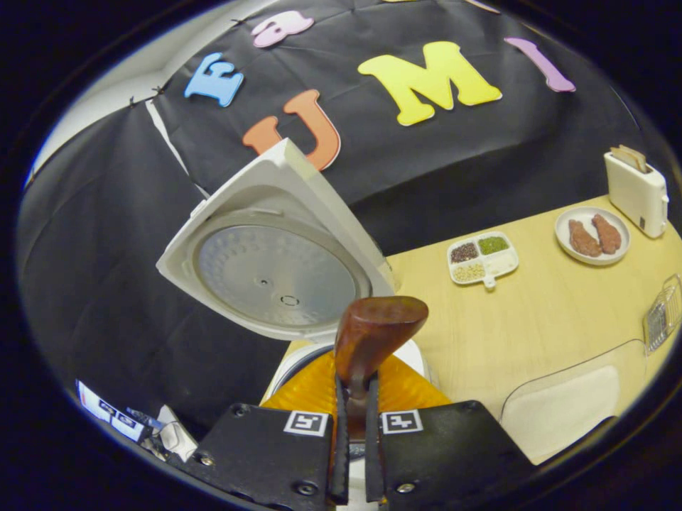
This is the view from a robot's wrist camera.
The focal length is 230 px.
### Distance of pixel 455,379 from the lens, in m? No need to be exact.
0.29 m

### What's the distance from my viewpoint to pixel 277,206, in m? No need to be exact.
0.16 m

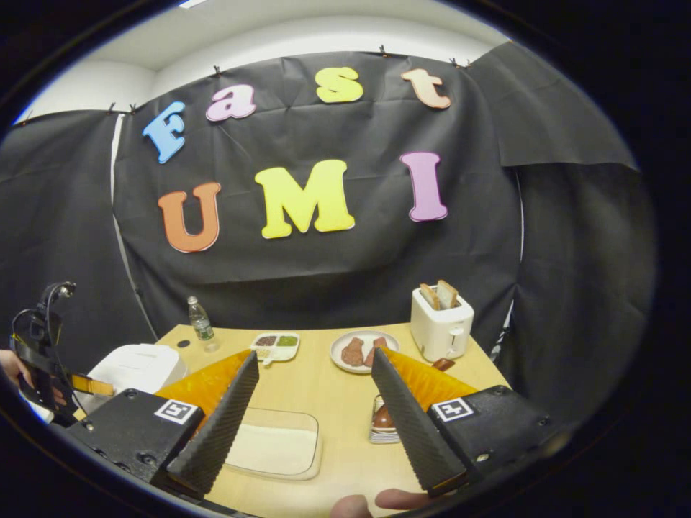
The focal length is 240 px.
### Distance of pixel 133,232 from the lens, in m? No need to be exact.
0.72 m

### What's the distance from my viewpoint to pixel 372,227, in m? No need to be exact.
0.88 m

